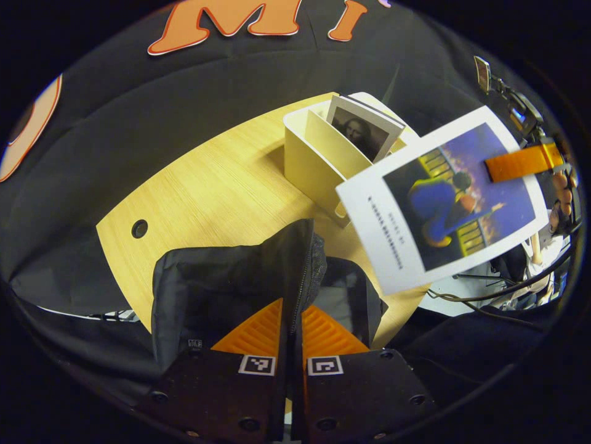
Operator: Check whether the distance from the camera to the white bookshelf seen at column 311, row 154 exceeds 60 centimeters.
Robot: nope
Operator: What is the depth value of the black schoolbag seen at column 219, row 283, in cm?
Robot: Roughly 30.5 centimeters from the viewpoint.
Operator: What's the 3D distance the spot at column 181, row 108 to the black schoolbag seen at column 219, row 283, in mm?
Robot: Estimated: 449 millimeters.
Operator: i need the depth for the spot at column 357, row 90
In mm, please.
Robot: It's about 630 millimeters away.
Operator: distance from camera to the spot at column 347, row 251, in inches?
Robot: Around 17.1 inches.
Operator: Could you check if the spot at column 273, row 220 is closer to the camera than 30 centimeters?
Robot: nope
